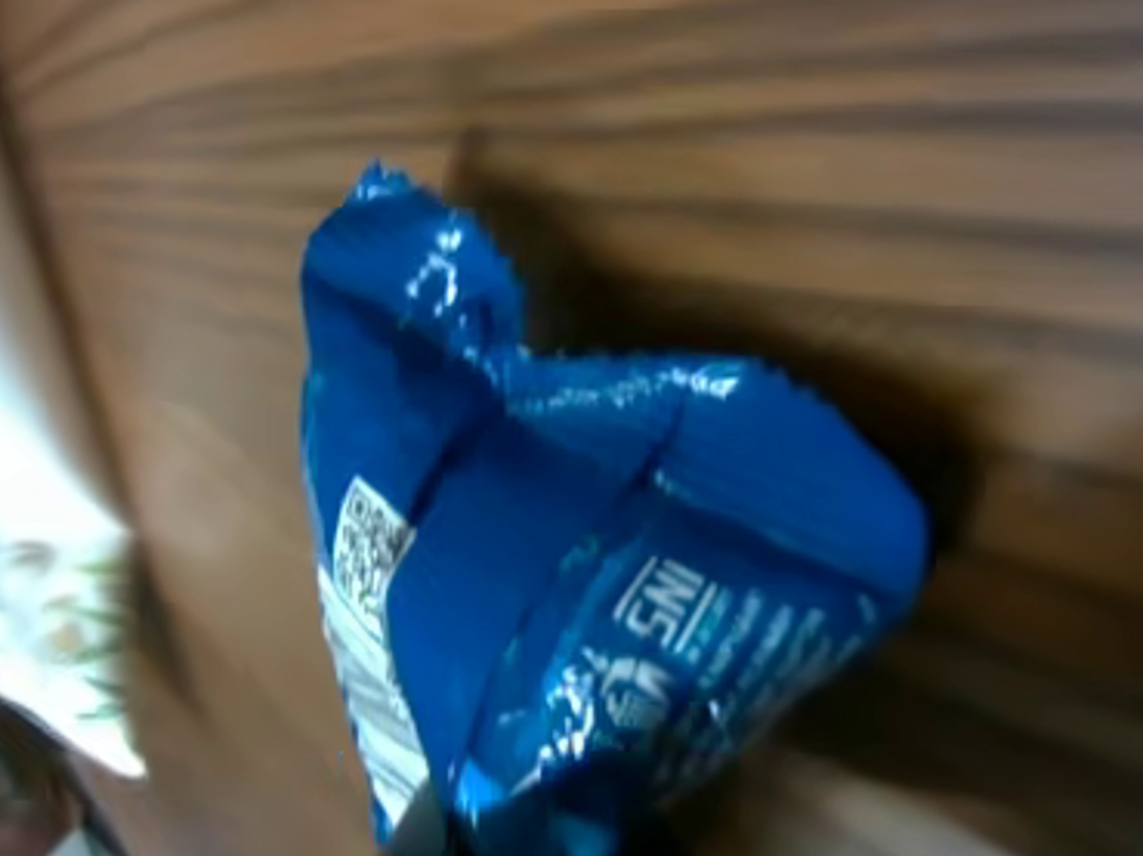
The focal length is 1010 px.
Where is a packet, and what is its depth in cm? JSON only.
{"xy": [573, 622], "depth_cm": 7.3}
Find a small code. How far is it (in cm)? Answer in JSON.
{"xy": [362, 542], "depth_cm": 8.5}
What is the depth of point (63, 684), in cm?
27.0
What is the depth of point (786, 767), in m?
0.10
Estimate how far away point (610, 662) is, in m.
0.07
